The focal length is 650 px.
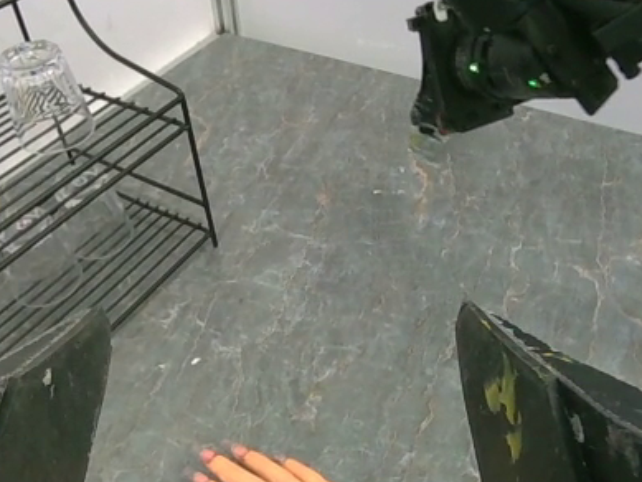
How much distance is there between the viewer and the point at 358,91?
2.725 feet

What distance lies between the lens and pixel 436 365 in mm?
521

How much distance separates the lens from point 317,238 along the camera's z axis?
0.632 meters

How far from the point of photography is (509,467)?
0.119m

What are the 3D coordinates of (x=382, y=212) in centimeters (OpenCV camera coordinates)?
(6.1, -2.9, 65.9)

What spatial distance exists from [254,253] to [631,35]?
0.372m

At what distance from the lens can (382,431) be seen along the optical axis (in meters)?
0.480

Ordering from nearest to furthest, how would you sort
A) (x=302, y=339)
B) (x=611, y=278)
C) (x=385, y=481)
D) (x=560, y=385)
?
1. (x=560, y=385)
2. (x=385, y=481)
3. (x=302, y=339)
4. (x=611, y=278)

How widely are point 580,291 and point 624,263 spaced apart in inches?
2.30

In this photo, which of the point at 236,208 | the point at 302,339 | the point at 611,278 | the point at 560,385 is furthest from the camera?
the point at 236,208

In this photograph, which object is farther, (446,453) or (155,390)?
(155,390)

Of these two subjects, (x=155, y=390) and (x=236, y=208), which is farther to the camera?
(x=236, y=208)

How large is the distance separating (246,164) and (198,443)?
1.125 ft

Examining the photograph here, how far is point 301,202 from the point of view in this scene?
2.212 feet

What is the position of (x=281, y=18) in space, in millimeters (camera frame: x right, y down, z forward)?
(-60, -330, 959)

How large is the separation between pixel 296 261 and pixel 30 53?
0.287 meters

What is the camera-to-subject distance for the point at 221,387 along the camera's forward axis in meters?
0.511

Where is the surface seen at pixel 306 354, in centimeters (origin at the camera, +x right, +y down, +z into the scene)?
(-1.3, 9.3, 53.3)

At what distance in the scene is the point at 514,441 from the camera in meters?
0.115

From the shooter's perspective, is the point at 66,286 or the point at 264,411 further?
the point at 66,286

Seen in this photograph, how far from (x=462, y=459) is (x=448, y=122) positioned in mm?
248

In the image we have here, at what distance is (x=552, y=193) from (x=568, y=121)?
0.466ft

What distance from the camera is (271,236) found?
25.06 inches
